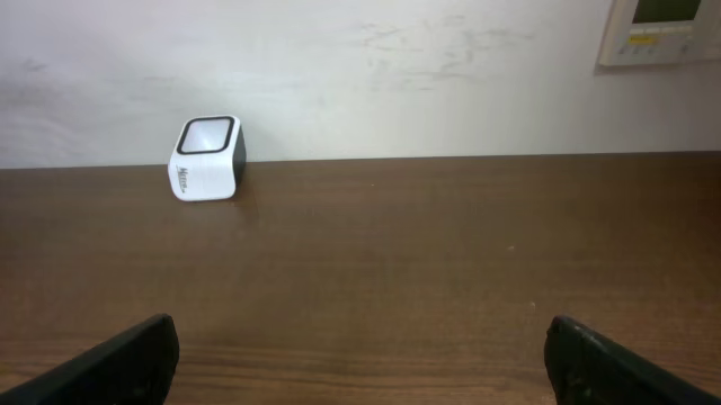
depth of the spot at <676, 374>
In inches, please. 10.3 inches
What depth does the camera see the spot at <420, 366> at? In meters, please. 0.276 meters
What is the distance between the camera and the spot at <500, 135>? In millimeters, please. 603 millimeters
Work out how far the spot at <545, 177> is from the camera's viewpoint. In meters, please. 0.542 meters
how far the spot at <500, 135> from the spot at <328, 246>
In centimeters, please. 36.6 centimeters
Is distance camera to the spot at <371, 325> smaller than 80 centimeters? Yes
